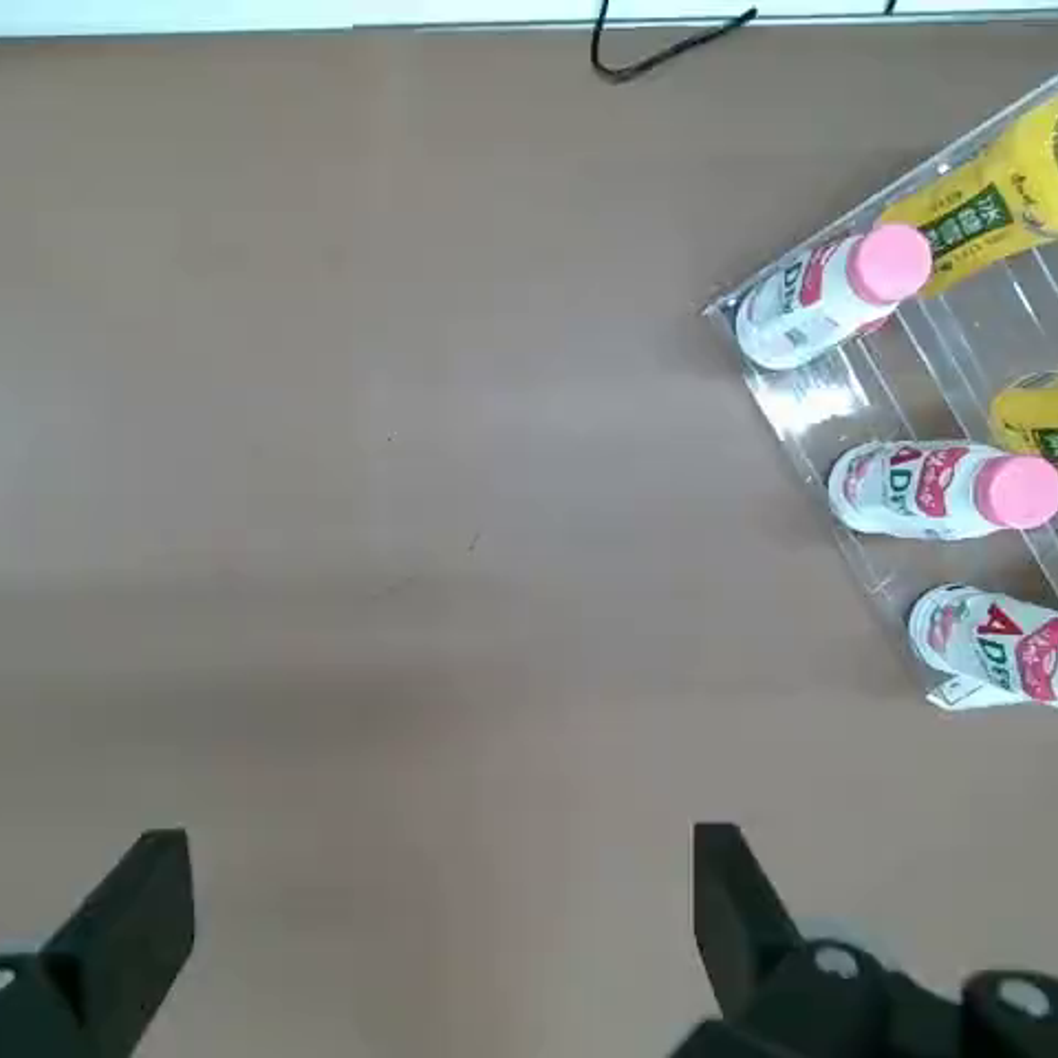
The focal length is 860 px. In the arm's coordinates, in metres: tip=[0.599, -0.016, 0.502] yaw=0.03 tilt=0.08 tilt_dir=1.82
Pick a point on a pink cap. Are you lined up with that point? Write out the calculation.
Pink cap: at (887, 265)
Going straight down, the gripper lands at: (498, 577)
Offset right in the picture ~ 0.205 m
Offset up in the picture ~ 0.179 m
Picture right, in the arm's axes = (cos(yaw), sin(yaw)) = (cos(0.03), sin(0.03)) = (1.000, 0.030)
Picture up, in the arm's axes = (-sin(yaw), cos(yaw)) = (-0.030, 1.000)
Move = offset right * picture right + offset up * picture up = 0.205 * (1.000, 0.030) + 0.179 * (-0.030, 1.000) = (0.200, 0.185) m
Goal = tip + move = (0.599, -0.016) + (0.200, 0.185) = (0.799, 0.169) m
Distance to move = sqrt(0.200**2 + 0.185**2) = 0.272 m
Lined up (within 0.02 m)? 0.272 >= 0.02, so no
